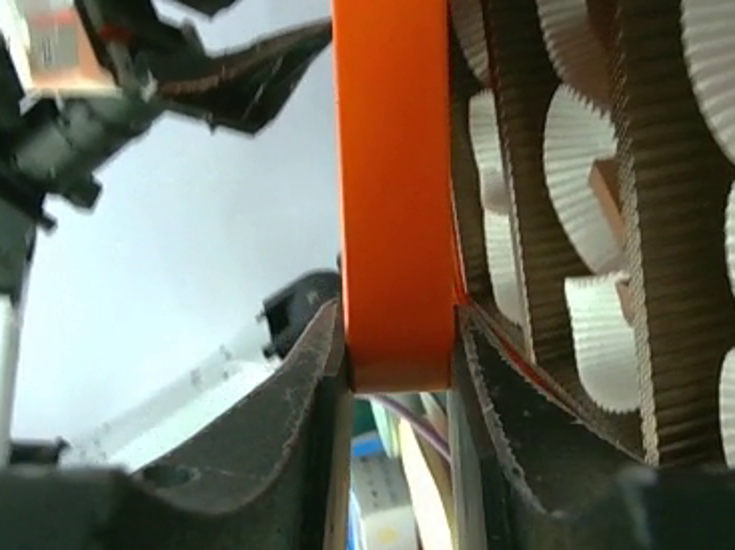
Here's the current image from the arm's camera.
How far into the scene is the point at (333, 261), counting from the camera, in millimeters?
932
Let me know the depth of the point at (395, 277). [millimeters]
130
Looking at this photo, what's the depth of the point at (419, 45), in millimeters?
123
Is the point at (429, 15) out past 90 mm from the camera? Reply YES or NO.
YES.
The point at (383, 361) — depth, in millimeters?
133
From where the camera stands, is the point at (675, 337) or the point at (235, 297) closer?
point at (675, 337)
